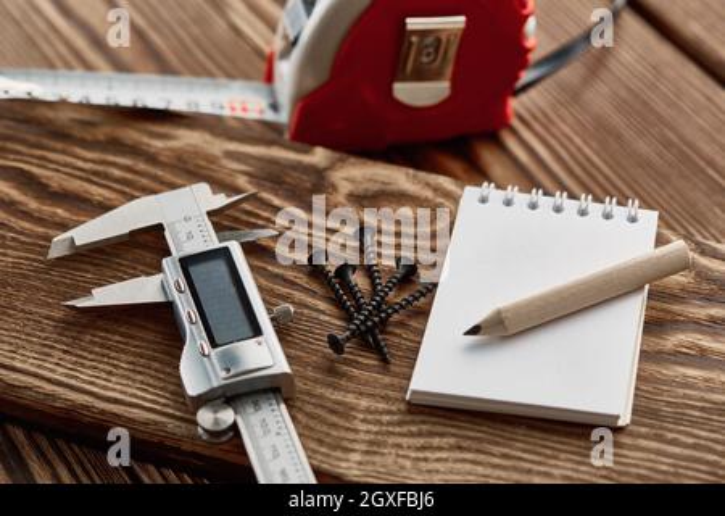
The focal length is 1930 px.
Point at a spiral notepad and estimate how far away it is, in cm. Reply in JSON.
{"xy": [524, 268], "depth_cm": 65.3}
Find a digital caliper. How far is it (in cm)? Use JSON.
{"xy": [210, 323], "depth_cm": 61.8}
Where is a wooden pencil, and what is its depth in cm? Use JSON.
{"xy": [584, 292], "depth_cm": 63.5}
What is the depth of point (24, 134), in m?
0.715
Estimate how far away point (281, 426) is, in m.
0.604
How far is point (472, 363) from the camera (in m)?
0.624
